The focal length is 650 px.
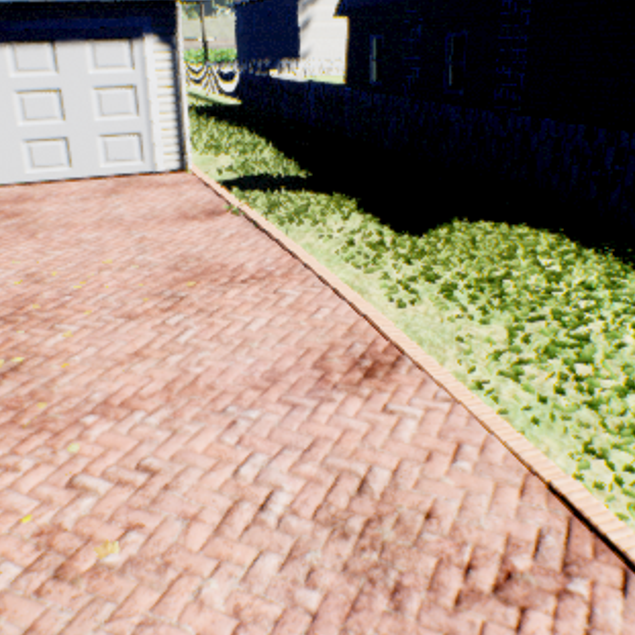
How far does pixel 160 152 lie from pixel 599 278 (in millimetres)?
9171

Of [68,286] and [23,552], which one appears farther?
[68,286]

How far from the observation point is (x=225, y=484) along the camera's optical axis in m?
4.57

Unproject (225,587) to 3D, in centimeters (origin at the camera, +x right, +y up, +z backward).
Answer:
(-55, -156, -382)

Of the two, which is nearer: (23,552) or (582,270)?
(23,552)

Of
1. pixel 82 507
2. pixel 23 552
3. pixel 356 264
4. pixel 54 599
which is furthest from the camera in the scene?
pixel 356 264

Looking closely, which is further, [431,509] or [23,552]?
[431,509]

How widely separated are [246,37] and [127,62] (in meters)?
54.2

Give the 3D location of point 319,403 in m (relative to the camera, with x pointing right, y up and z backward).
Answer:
(0.00, -0.71, -5.52)

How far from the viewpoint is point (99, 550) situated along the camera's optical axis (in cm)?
398

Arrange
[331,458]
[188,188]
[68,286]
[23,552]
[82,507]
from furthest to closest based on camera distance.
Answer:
[188,188]
[68,286]
[331,458]
[82,507]
[23,552]

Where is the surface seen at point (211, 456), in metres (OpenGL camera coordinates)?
(-0.80, -1.03, -4.84)

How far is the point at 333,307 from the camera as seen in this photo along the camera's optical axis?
7.26m

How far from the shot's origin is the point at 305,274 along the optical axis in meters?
8.13

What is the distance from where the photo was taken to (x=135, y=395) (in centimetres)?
557

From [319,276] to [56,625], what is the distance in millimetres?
5154

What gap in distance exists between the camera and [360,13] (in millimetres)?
22691

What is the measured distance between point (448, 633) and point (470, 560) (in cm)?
56

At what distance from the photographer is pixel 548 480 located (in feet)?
15.3

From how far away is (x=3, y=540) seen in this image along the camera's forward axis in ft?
13.2

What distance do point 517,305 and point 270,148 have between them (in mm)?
9609

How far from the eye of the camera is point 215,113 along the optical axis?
77.4 feet

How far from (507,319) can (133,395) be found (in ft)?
12.5
